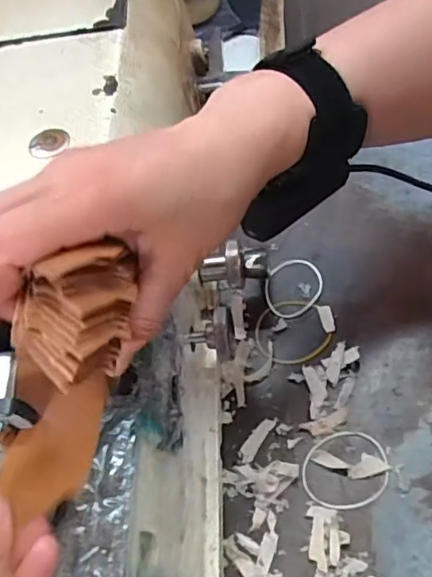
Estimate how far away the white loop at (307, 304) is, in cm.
43.9
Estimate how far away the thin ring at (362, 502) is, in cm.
36.1
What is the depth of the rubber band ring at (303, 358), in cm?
41.7
